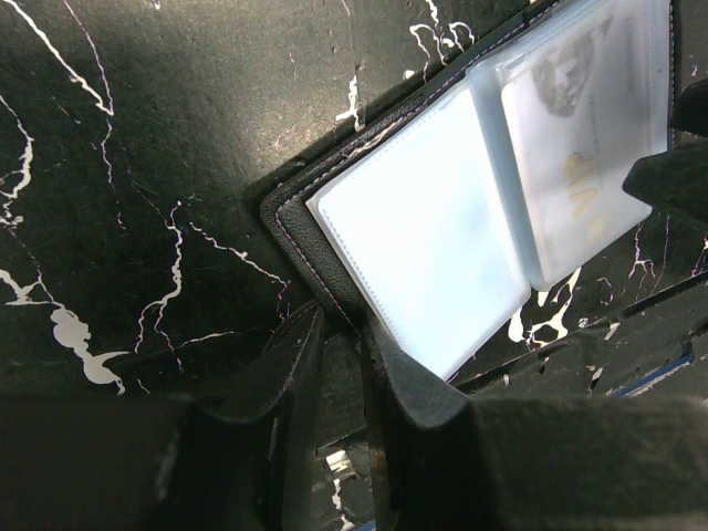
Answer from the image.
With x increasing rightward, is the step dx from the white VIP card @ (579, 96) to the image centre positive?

No

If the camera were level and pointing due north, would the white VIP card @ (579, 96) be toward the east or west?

East

